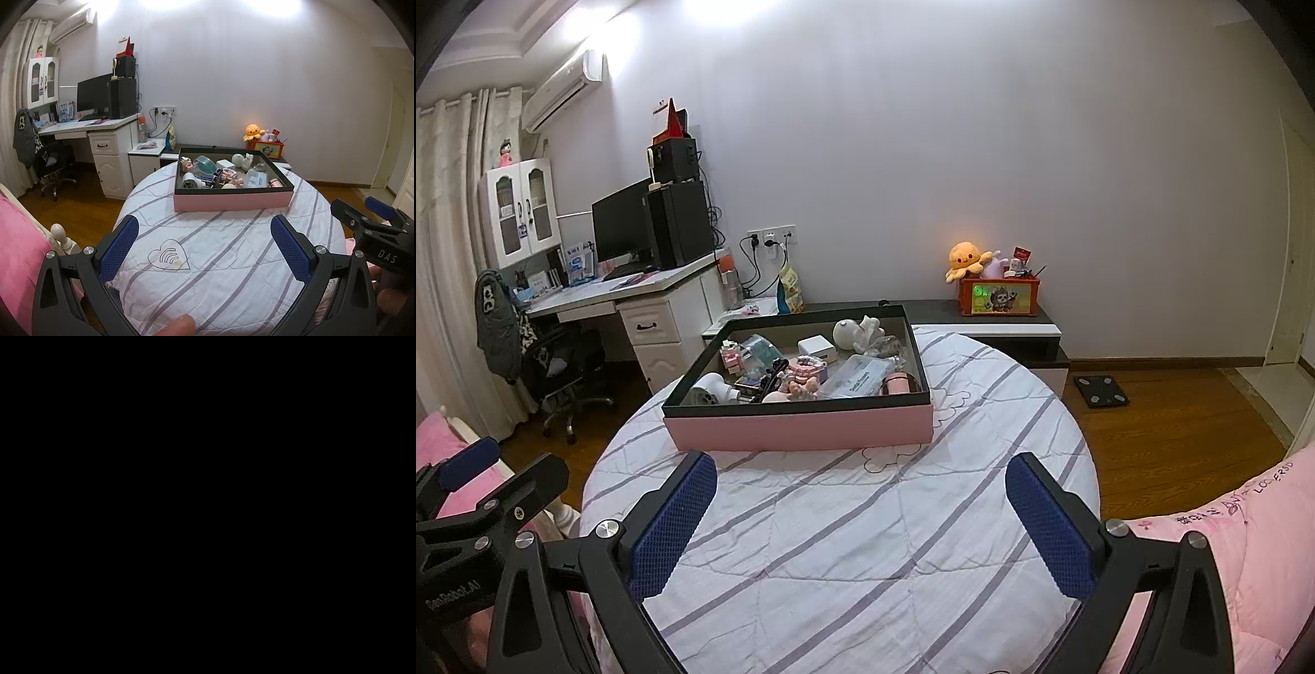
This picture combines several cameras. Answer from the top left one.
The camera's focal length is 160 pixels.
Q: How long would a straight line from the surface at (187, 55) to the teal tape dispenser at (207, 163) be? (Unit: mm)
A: approx. 1338 millimeters
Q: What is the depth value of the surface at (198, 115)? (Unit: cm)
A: approx. 149.7 centimeters
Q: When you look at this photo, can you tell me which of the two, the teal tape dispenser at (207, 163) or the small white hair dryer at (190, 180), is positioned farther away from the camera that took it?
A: the teal tape dispenser
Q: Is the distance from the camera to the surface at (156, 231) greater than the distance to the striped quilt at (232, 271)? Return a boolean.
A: true
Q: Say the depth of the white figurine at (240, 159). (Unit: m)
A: approx. 0.501 meters
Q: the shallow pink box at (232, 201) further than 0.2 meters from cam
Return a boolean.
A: true
